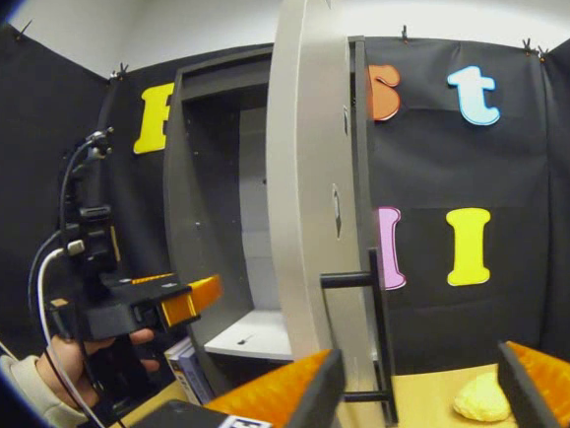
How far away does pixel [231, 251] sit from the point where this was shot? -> roughly 71.7cm
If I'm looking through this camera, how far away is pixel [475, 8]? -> roughly 95.2cm
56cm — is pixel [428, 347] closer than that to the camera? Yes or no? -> no
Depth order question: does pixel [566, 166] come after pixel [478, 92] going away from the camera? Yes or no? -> no
